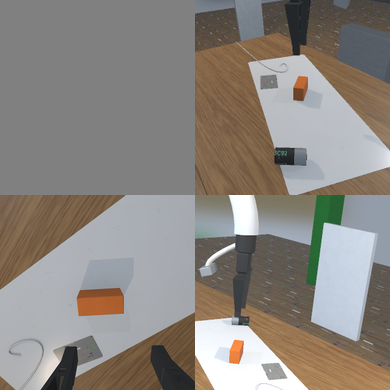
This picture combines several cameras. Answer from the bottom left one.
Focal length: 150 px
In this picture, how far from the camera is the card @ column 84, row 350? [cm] It's 29.5 cm away.
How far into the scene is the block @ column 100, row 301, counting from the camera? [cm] It's 21.9 cm away.
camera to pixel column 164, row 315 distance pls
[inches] That's 10.7 in.
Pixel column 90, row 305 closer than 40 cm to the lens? yep
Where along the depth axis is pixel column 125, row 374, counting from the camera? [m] Approximately 0.316 m.
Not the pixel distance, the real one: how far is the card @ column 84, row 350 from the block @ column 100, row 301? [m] It's about 0.130 m.
